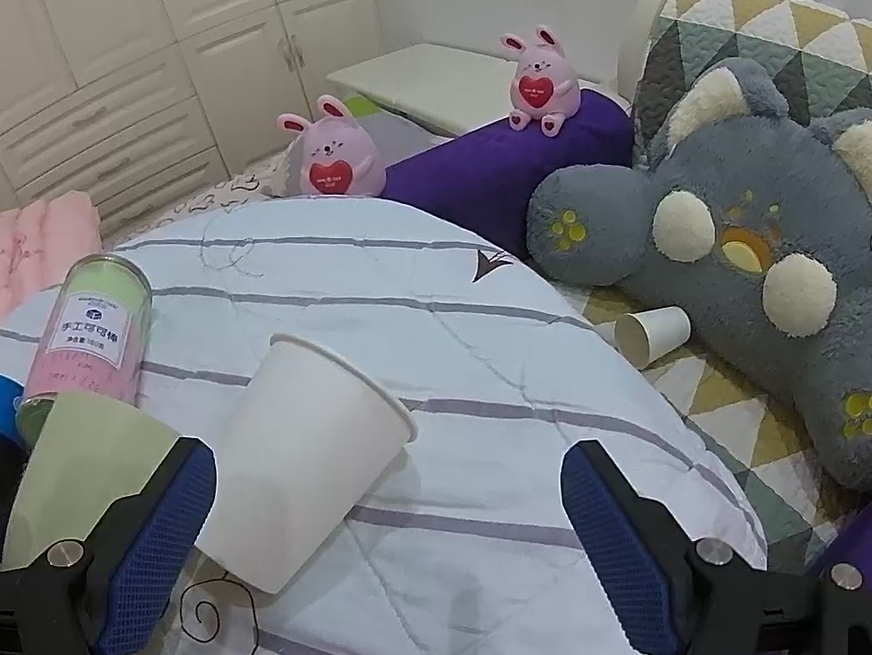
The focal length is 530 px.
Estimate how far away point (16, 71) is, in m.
1.36
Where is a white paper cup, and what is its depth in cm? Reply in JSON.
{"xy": [312, 435], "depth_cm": 18.1}
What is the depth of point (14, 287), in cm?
91.4
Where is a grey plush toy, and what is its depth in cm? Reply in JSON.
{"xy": [779, 231], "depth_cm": 47.2}
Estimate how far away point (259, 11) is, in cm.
169.3
